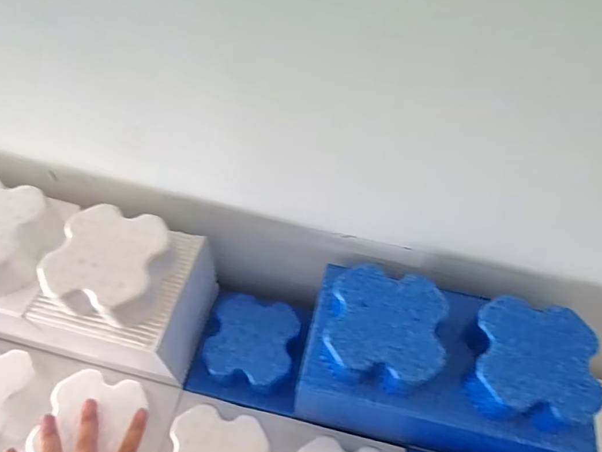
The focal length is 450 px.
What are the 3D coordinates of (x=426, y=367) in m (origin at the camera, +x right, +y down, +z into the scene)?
(0.120, 0.134, 0.422)

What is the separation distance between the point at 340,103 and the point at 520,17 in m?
0.415

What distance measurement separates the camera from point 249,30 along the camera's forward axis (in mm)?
1024

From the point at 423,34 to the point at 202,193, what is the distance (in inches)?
24.81

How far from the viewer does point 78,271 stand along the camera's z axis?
0.472 meters

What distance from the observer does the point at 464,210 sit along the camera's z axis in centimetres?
100.4

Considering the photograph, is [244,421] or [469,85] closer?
[244,421]

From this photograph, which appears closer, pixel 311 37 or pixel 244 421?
pixel 244 421

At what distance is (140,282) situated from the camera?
18.21 inches

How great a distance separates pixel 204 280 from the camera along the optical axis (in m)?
0.606

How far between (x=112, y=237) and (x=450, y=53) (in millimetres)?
852

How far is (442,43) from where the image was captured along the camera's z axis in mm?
1021

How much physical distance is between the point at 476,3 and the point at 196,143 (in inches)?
26.86

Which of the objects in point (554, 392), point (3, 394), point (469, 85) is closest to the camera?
point (554, 392)

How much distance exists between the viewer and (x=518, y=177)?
0.932 meters

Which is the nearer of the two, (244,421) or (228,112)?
(244,421)

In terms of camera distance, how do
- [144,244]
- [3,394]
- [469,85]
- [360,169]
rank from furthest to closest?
[360,169]
[469,85]
[3,394]
[144,244]

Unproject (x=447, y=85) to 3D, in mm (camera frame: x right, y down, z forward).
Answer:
(334, -319, 1030)

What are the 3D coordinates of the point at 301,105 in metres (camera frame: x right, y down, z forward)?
(0.002, -0.289, 1.097)

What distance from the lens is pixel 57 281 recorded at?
0.465m

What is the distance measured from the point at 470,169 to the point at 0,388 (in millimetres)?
927

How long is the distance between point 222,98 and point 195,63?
0.311 ft

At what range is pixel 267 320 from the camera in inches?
24.07
